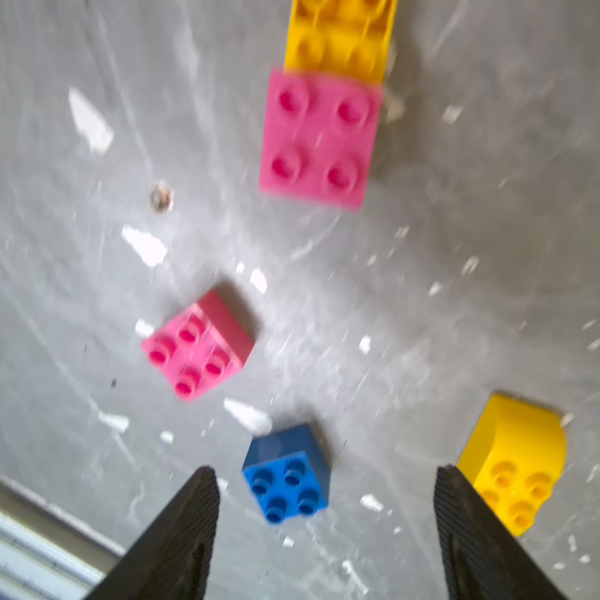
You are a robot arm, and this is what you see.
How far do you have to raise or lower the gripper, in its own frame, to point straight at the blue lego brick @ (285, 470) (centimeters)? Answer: 5.7 centimeters down
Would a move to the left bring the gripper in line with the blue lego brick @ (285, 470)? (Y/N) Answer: Y
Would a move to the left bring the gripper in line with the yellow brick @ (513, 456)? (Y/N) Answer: N
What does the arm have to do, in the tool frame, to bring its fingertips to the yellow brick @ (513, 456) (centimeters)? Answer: 8.1 centimeters right, 4.3 centimeters down and 4.5 centimeters forward
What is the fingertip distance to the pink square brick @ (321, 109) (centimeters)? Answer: 9.6 centimeters
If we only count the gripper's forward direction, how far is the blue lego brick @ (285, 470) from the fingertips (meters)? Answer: 0.048 meters
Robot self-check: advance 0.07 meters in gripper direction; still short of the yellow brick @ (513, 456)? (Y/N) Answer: N
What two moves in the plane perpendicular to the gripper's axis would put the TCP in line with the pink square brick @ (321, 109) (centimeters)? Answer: 0.1 centimeters left and 8.3 centimeters up
